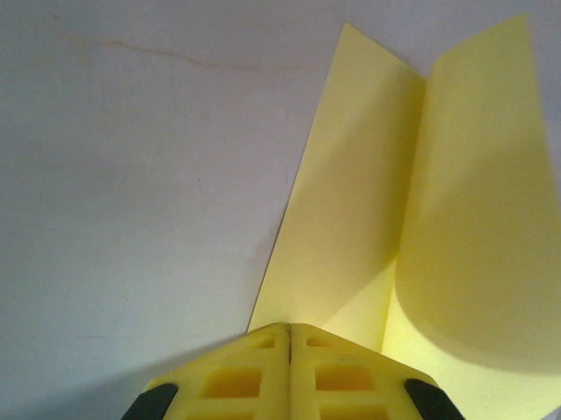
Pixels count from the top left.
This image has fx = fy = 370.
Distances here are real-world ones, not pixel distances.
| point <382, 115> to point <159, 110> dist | 0.05 m |
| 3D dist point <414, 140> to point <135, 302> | 0.08 m |
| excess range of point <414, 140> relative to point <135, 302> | 0.03 m |
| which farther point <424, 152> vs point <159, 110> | Point <424, 152> |
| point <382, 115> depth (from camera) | 0.09 m |
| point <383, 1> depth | 0.08 m |
